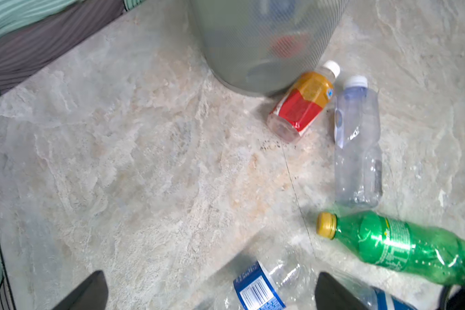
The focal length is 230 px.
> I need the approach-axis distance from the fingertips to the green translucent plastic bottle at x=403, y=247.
5.1 in.
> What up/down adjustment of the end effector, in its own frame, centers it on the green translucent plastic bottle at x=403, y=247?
Down by 5.2 in.
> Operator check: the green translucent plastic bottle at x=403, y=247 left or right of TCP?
Right.
